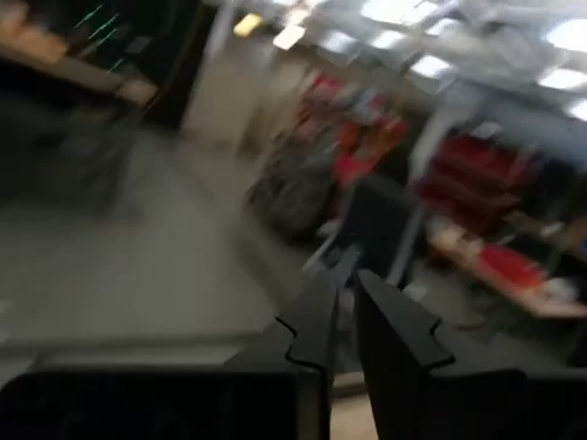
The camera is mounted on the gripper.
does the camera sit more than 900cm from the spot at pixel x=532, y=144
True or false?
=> false
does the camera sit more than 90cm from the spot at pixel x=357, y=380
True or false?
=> false
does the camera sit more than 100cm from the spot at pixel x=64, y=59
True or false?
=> true
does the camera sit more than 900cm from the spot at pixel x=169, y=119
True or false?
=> false
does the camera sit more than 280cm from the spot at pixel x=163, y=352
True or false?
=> false
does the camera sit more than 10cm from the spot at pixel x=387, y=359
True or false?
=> false
